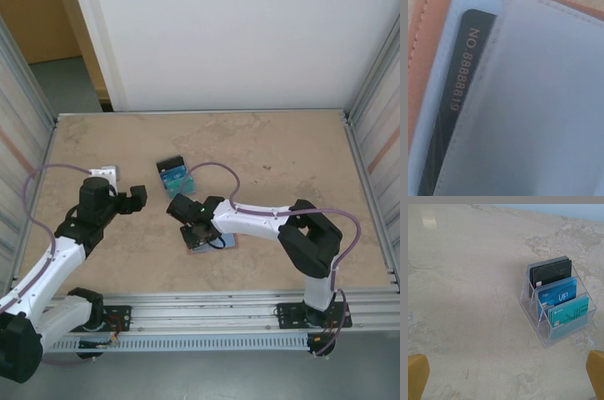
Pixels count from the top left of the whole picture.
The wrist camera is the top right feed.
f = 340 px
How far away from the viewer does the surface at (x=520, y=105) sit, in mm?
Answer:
approx. 100 mm
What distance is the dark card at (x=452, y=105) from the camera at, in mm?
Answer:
approx. 103 mm
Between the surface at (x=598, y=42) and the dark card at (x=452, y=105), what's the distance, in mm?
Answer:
approx. 46 mm
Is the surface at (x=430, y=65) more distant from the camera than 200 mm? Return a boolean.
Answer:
false
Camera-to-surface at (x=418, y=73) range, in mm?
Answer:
approx. 112 mm
